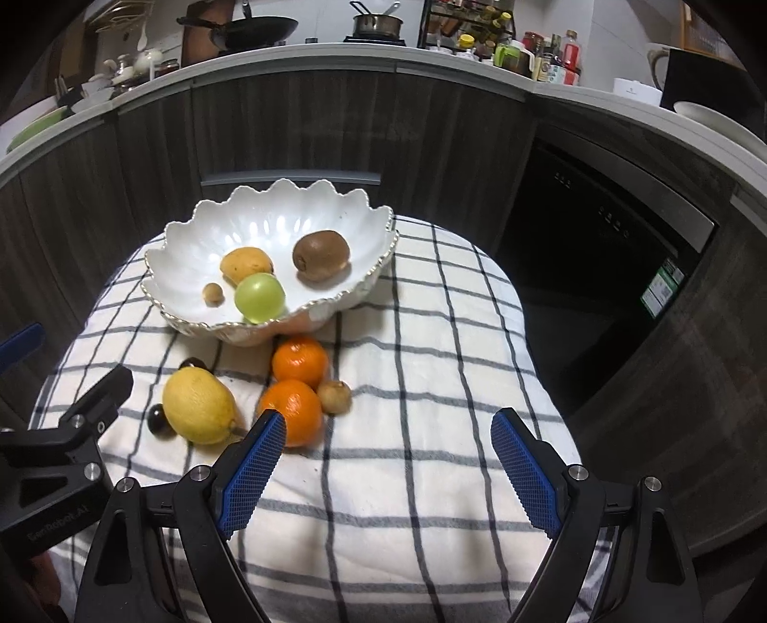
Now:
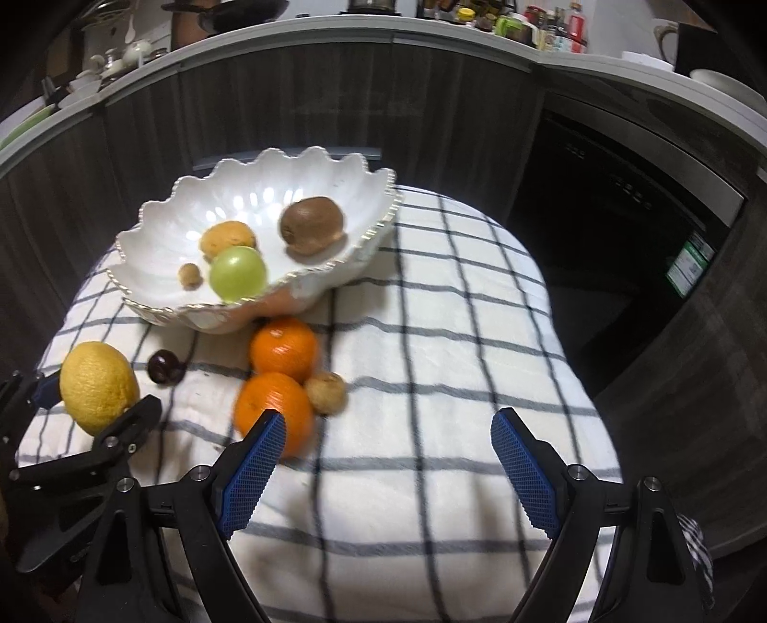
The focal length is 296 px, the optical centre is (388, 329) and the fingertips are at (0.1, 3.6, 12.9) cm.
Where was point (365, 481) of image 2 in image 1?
[364, 467]
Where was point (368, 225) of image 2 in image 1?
[371, 261]
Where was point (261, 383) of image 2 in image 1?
[282, 388]
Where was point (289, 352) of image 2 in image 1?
[303, 364]
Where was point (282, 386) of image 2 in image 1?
[299, 390]
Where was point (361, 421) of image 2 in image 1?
[362, 420]
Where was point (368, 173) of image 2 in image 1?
[371, 209]
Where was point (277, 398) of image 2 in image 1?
[295, 400]
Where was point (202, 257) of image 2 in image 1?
[221, 277]
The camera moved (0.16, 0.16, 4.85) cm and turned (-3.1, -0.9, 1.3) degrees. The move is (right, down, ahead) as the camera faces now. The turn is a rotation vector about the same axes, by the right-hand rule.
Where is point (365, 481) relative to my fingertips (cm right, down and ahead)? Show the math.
Match in image 1: (364, 467)
Lens distortion: noticeable, but triangulation still works here
With the camera's turn undone = (364, 467) rotated by (3.1, 0.9, -1.3) degrees = (372, 448)
Shift in y = 448 - 481 = -33 px
Pixels from centre = 448 - 329 = 119 px
Depth = (focal length * move down - pixels from centre * move ahead) / shift = (296 * 0.16 - 119 * 4.85) / (-33) = (47.36 - 577.15) / (-33) = -529.79 / (-33) = 16.1 cm
Right of the camera ≈ -1.4 cm
Down from the camera ≈ 9.2 cm
From the fingertips = (right, down, depth) - fingertips = (-1.4, 9.2, 16.1) - (0.1, 3.6, 12.9) = (-1.5, 5.6, 3.2) cm
Would closing now pinch that exact spot? no
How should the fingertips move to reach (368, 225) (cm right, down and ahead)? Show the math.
Match in image 1: (371, 261)
Lens distortion: too large to triangulate
Estimated depth ≈ 26.5 cm
Right of the camera ≈ -1.8 cm
Down from the camera ≈ -9.8 cm
From the fingertips = (right, down, depth) - fingertips = (-1.8, -9.8, 26.5) - (0.1, 3.6, 12.9) = (-1.9, -13.4, 13.6) cm
Would closing now pinch that exact spot? no
